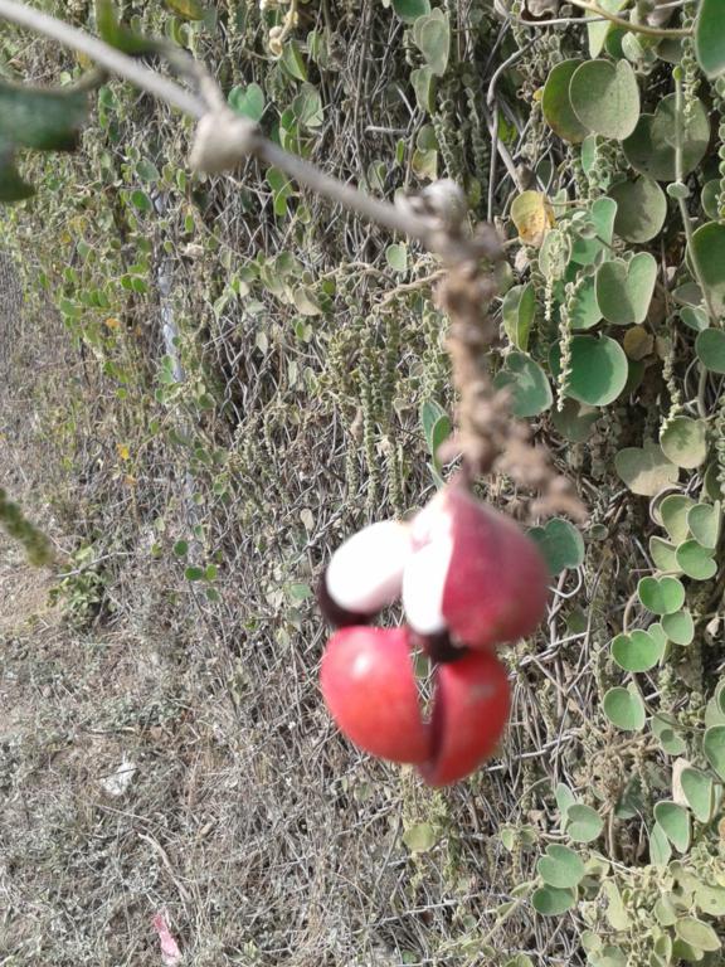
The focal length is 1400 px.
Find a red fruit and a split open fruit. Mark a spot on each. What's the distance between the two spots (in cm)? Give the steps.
Red fruit: pixel (472, 573), depth ≈ 14.7 cm
Split open fruit: pixel (444, 618), depth ≈ 14.9 cm
Difference in the image plane ≈ 0.6 cm
Depth difference = 14.9 - 14.7 = 0.2 cm
Total distance = sqrt(difference in the image plane^2 + depth difference^2) = sqrt(0.6^2 + 0.2^2) = 0.6 cm
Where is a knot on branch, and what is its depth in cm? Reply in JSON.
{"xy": [222, 141], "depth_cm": 14.7}
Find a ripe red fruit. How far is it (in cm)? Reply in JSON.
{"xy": [394, 703], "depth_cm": 15.1}
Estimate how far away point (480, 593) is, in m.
0.15
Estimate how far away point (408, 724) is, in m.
0.15
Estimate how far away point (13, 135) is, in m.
0.18
